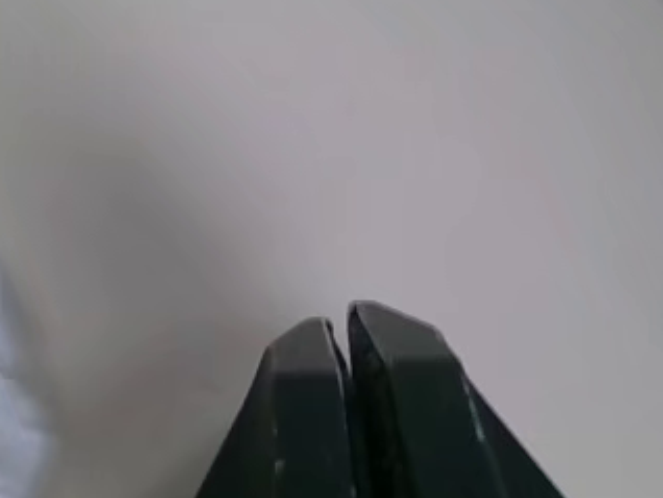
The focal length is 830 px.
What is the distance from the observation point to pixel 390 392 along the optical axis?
7.1 centimetres

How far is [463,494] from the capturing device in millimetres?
63

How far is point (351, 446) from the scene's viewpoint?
0.072m

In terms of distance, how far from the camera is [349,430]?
0.243 feet

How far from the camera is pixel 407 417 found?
6.8 cm
